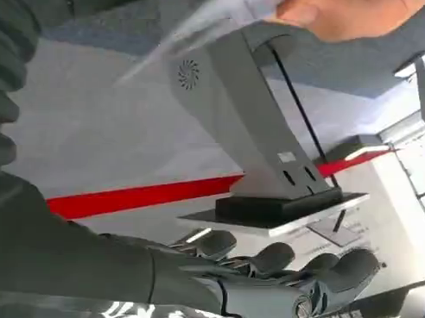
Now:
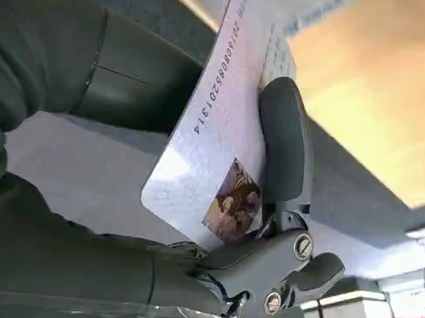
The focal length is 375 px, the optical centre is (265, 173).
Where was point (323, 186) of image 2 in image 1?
[297, 42]
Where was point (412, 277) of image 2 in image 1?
[411, 120]
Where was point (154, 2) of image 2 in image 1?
out of view
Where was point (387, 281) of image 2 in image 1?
[388, 132]
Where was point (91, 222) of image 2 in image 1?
[81, 145]
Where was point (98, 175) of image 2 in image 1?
[64, 89]
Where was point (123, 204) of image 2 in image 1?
[103, 117]
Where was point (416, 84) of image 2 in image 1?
out of view
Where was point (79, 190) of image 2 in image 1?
[52, 113]
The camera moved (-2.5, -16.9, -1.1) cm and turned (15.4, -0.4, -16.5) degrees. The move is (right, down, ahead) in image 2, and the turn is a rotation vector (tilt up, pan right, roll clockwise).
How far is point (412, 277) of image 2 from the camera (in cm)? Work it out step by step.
Same point in image 1: (411, 120)
Lens distortion: small
Without the rotation = (411, 120) rotated by (-15.4, 0.4, 16.5) degrees = (411, 265)
Parallax in y = 265 − 277 = -12 px
Pixels from centre = 265 − 173 = 92 px
Depth = (focal length × move down − pixels from centre × move ahead) ÷ parallax = (375 × (-16.9) − 92 × (-1.1)) ÷ (-12) = (-6337.5 − (-101.2)) ÷ (-12) = -6236.3 ÷ (-12) = 519.7 cm
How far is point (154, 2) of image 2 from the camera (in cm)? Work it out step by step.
Same point in image 1: out of view, so can't triangulate
Estimated depth ≈ 103.7 cm
